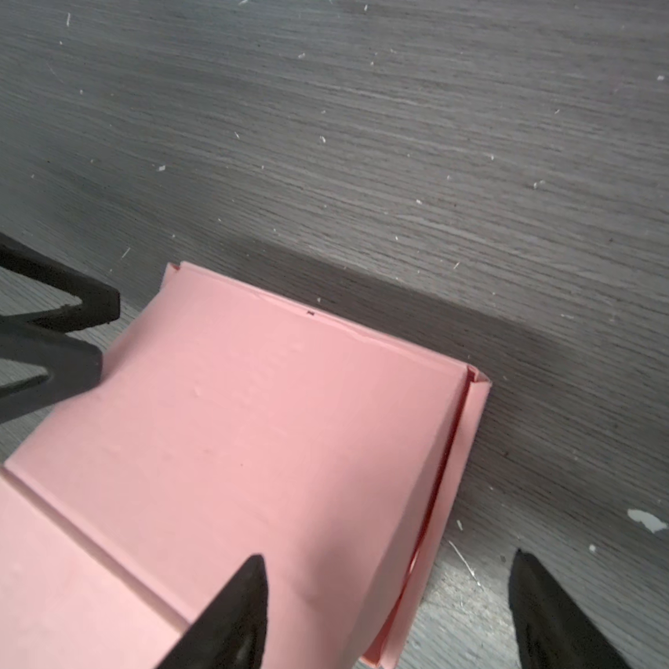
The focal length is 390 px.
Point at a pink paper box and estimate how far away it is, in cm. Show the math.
Location: (272, 431)
Opposite edges: (17, 450), (421, 593)
Size in the image = √((421 - 17)² + (593 - 450)²) = 429 px
Actual size ≈ 16.2 cm
Distance from the camera = focal length × actual size / size in the image = 390 × 16.2 / 429 = 14.7 cm
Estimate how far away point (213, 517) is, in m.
0.12
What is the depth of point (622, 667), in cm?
5.9
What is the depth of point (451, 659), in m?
0.17
